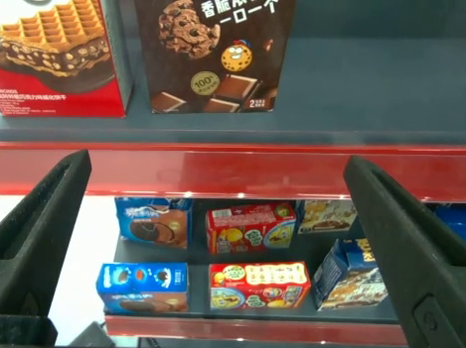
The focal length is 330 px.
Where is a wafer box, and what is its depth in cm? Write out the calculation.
Pixel: (213, 40)
Endpoints: (144, 56), (283, 56)
Size in the image = 283 - 144 = 139 px
Actual size ≈ 8.8 cm
Depth = focal length × actual size / size in the image = 330 × 8.8 / 139 = 20.9 cm
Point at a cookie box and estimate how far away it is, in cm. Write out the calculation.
Pixel: (256, 286)
Endpoints: (209, 286), (309, 284)
Size in the image = √((309 - 209)² + (286 - 284)²) = 100 px
Actual size ≈ 14.7 cm
Depth = focal length × actual size / size in the image = 330 × 14.7 / 100 = 48.5 cm
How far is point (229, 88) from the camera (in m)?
0.223
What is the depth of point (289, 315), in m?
0.519
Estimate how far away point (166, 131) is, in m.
0.229
